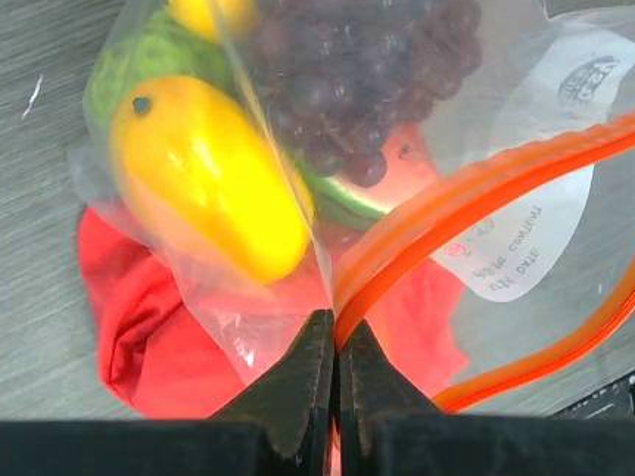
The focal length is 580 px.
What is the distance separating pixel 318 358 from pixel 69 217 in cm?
26.9

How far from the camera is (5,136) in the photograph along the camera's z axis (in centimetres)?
31.5

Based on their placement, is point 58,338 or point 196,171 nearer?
point 196,171

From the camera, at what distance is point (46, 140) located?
320mm

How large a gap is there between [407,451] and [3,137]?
0.34 metres

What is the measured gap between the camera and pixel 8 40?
303 millimetres

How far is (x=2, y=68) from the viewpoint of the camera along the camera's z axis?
12.04 inches

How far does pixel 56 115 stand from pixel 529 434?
333 mm

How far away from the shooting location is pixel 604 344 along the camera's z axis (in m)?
0.48

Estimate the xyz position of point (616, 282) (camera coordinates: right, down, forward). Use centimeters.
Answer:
(24.4, 3.6, 45.9)

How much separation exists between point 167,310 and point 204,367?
3.8cm

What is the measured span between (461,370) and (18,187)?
0.32 meters

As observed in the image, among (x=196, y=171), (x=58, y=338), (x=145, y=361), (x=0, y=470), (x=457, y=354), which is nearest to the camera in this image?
(x=0, y=470)

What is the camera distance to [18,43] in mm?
305

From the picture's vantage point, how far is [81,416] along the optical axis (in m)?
0.37

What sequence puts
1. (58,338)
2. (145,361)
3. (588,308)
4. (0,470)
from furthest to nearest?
(588,308) > (58,338) > (145,361) > (0,470)

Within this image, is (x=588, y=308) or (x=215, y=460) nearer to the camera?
(x=215, y=460)

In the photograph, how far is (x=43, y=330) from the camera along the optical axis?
348mm

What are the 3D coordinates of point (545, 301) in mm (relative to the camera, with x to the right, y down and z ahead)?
(180, 50, 445)

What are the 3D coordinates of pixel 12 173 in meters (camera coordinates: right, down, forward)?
(-0.166, -0.035, 0.321)

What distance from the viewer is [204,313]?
299mm

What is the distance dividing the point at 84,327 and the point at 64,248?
51 mm

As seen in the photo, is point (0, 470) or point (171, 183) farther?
point (171, 183)
